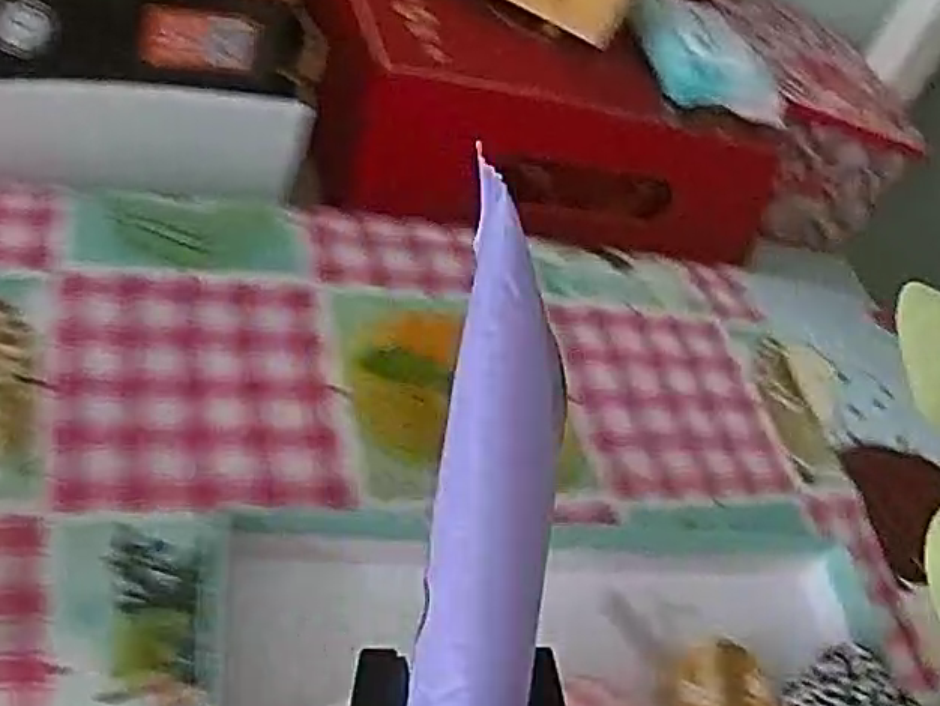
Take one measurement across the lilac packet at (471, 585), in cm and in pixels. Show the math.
Physical size ~ 1.2 cm
Endpoints: (427, 580), (540, 595)
Size in pixels = sqrt((540 - 427)**2 + (595 - 580)**2) = 114 px
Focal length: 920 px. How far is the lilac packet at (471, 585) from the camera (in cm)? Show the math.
Distance from the camera = focal length * physical size / size in pixels = 920 * 1.2 / 114 = 9.7 cm
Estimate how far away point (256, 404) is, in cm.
38.4
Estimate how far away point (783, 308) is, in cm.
57.6
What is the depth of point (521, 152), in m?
0.574
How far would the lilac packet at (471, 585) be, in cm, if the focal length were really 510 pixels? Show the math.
Distance from the camera = focal length * physical size / size in pixels = 510 * 1.2 / 114 = 5.4 cm
